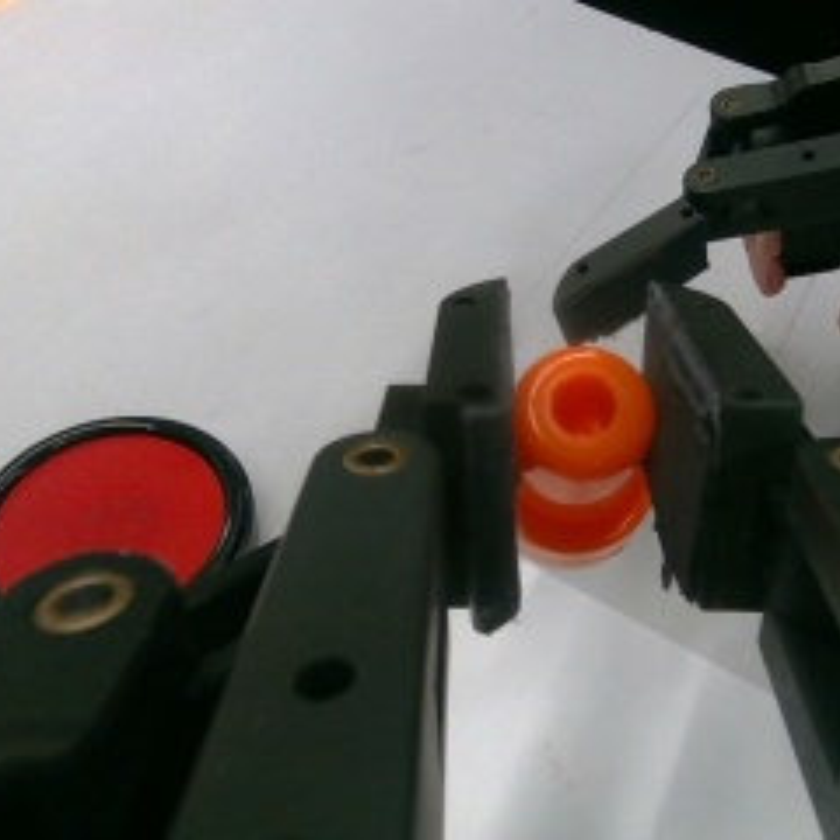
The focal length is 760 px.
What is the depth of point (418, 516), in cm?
6.9
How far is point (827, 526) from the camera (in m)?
0.070
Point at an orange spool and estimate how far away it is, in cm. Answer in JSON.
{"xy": [582, 400], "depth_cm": 10.3}
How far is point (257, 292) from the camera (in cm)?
26.6
